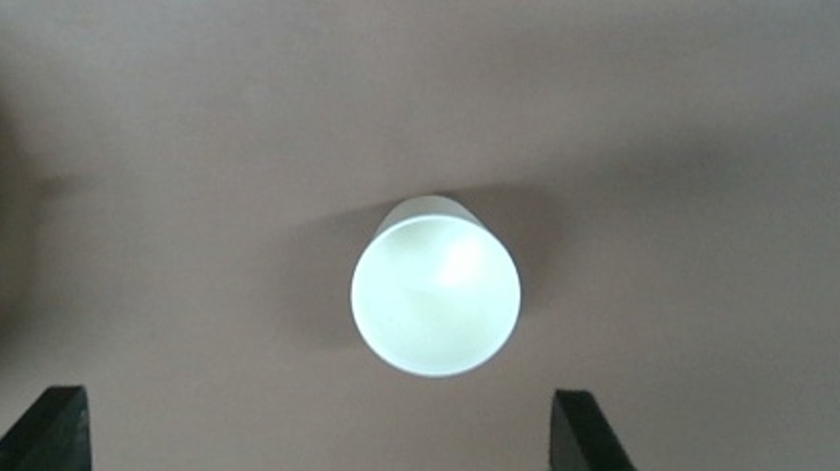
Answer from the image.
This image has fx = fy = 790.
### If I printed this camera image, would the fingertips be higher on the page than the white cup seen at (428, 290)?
no

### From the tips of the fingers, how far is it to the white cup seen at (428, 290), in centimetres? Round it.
approx 20 centimetres

